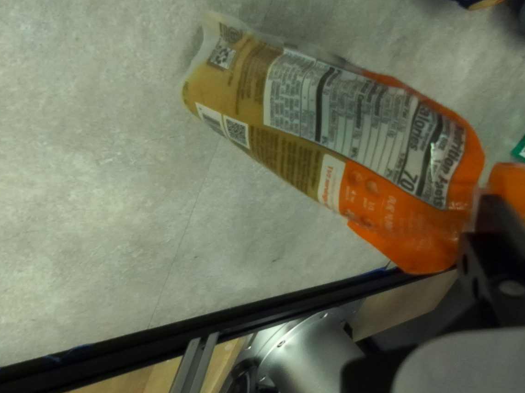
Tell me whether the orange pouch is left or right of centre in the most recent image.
right

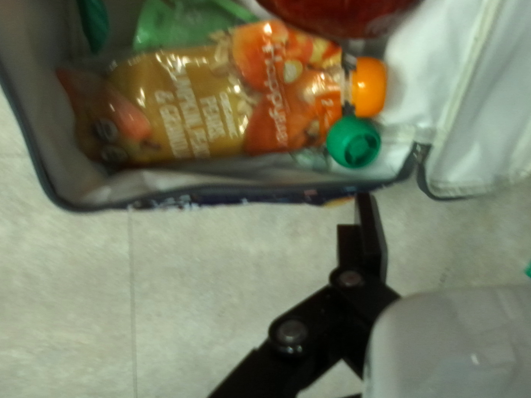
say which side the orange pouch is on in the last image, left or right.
left

